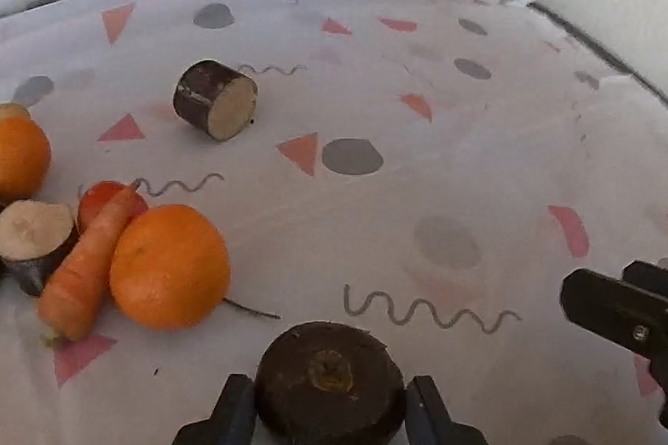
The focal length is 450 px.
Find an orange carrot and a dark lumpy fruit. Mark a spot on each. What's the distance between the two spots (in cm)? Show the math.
Orange carrot: at (71, 298), depth ≈ 12.5 cm
Dark lumpy fruit: at (330, 390), depth ≈ 10.7 cm
Gap in the image plane ≈ 8.5 cm
Depth gap = 12.5 - 10.7 = 1.8 cm
Total distance = √(gap in the image plane² + depth gap²) = √(8.5² + 1.8²) = 8.7 cm
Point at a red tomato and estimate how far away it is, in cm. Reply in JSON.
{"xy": [99, 193], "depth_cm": 14.8}
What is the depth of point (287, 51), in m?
0.27
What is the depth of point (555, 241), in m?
0.20
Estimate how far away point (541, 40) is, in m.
0.38
